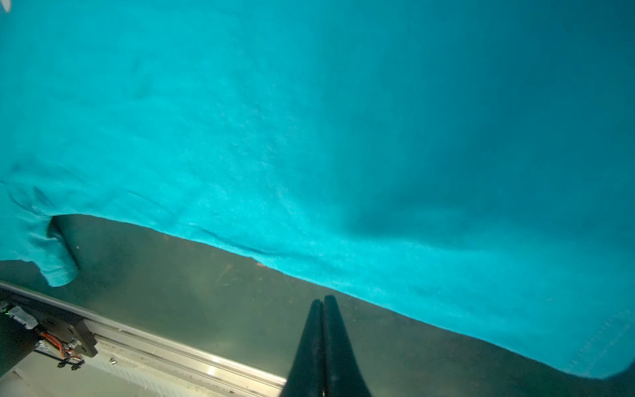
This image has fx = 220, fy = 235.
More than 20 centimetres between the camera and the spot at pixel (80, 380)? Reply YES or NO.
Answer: YES
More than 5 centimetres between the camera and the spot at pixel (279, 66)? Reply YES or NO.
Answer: YES
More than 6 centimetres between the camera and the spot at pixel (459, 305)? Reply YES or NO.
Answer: YES
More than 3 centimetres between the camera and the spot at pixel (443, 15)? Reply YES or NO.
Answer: YES
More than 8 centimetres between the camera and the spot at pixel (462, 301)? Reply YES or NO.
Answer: YES
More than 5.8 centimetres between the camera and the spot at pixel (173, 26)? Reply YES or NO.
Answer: YES
